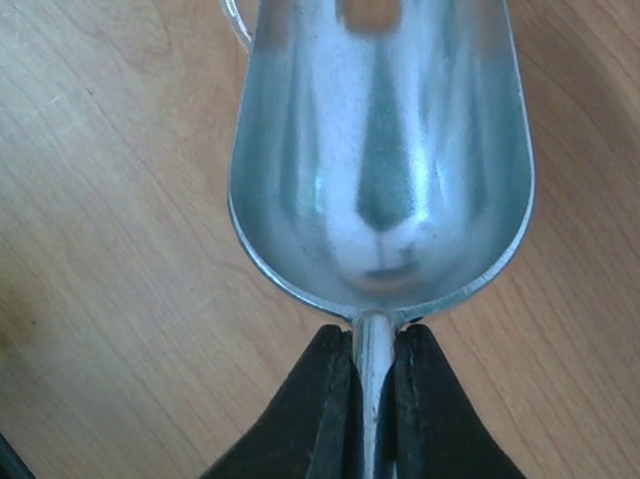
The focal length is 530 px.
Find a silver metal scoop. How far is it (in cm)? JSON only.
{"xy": [383, 179], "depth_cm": 10.4}
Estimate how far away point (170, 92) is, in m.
0.20
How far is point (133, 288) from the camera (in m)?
0.21
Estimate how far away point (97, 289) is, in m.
0.21
